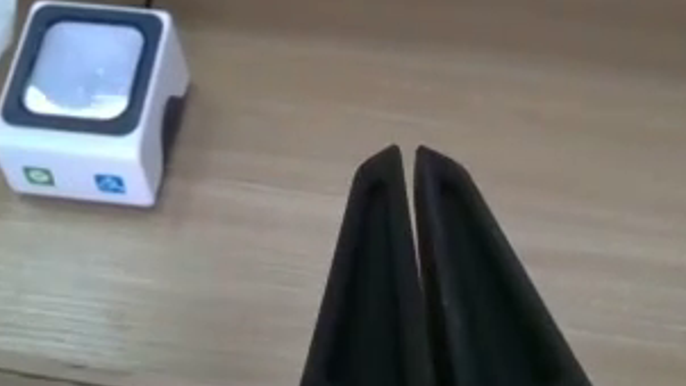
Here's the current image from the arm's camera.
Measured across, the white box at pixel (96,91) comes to 10.5 cm.
